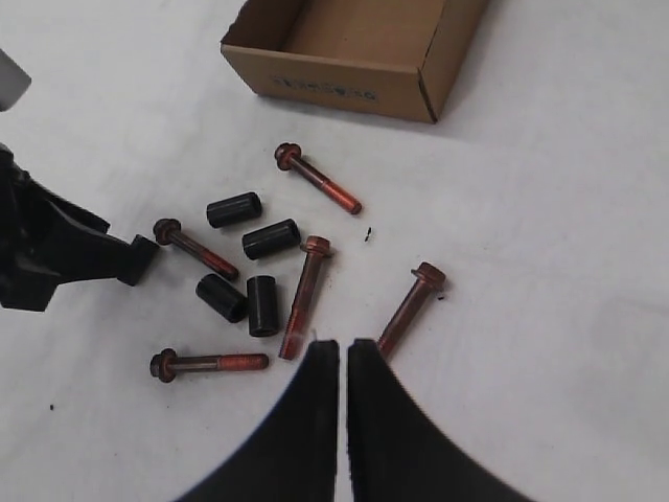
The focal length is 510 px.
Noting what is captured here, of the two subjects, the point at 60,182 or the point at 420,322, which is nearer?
the point at 420,322

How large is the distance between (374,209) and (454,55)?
10.9cm

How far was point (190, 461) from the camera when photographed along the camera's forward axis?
0.30 m

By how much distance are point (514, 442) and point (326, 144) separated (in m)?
0.21

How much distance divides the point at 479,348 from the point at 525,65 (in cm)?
17.6

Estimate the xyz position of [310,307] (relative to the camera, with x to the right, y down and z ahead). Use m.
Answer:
(-0.017, 0.049, 0.305)

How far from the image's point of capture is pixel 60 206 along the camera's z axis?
1.033 ft

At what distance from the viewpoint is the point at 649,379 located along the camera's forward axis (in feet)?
0.75

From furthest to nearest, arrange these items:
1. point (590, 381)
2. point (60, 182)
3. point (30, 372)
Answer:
point (60, 182) → point (30, 372) → point (590, 381)

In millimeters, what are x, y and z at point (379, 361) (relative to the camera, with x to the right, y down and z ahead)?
(8, 26, 99)

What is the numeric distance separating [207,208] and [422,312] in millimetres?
161

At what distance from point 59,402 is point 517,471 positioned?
29.3 cm

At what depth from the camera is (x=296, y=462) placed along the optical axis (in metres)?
0.07

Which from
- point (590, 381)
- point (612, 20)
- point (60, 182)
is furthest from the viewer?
point (60, 182)

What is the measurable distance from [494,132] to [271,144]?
15.4 centimetres

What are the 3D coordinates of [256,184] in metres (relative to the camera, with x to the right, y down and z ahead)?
(-0.058, -0.029, 0.356)

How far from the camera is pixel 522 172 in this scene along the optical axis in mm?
290

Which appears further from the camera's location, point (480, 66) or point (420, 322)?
point (480, 66)

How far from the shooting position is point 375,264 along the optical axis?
0.30m

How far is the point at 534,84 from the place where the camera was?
1.011 feet

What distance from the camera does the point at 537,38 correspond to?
1.048 ft

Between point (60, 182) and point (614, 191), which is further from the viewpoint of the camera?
point (60, 182)

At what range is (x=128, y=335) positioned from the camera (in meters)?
0.35
